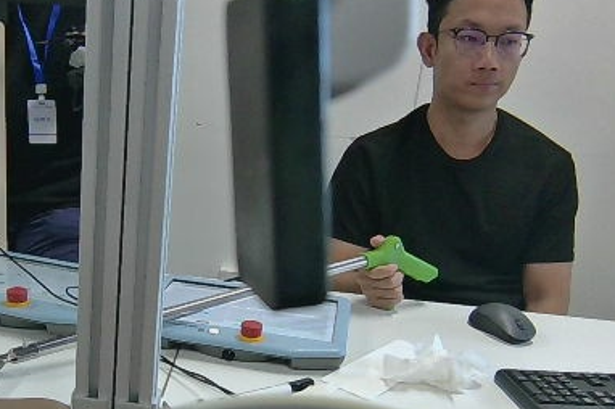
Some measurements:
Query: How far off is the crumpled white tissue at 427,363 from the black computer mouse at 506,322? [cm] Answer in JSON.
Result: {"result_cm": 23.5}
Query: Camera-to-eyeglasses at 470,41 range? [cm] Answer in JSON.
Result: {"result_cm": 131.5}
